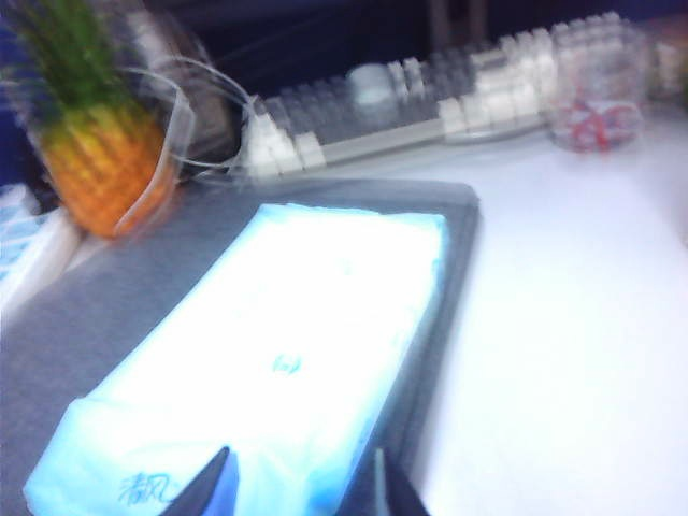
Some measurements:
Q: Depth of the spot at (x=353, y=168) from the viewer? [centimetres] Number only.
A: 48.7
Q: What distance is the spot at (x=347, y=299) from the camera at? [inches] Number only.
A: 8.9
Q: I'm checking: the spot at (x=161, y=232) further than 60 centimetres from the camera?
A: No.
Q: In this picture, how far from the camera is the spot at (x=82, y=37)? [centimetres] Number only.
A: 37.5
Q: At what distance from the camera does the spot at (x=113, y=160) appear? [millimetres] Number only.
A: 404
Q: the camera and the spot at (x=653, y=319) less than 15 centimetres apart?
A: No.
